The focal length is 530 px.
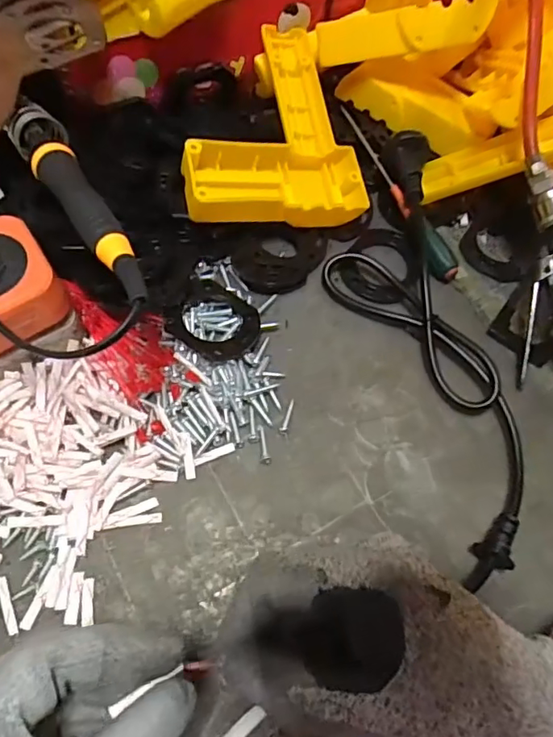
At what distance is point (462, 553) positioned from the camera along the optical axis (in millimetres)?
285

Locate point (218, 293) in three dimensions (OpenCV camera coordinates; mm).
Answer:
(-37, -48, 341)

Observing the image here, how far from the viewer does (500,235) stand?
38.0 centimetres

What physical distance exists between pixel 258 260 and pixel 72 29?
0.180 m

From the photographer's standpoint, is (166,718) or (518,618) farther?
(518,618)

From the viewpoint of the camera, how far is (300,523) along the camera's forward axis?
29.1cm

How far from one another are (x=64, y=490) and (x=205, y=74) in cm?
29.1

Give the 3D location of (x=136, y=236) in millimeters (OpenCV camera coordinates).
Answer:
(-86, -81, 327)

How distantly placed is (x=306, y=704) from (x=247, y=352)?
19.6 cm

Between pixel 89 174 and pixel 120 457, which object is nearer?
pixel 120 457

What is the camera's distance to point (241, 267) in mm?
347

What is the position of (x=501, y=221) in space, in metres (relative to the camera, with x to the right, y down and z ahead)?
(0.161, -0.105, 0.379)

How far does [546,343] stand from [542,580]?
144 millimetres

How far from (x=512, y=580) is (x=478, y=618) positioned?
107mm

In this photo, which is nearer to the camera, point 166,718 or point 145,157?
point 166,718

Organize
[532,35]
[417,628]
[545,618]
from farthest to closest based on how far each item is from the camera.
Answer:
1. [532,35]
2. [545,618]
3. [417,628]

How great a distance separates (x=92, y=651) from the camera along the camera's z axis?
17.8 centimetres

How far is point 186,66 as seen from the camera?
1.205 feet

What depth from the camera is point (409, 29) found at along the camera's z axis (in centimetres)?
33.8

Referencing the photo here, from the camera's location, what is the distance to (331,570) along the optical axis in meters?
0.185

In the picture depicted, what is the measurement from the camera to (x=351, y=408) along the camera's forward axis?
319 millimetres

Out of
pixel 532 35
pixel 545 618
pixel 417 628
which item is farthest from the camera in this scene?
pixel 532 35

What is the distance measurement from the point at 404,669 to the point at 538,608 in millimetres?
136
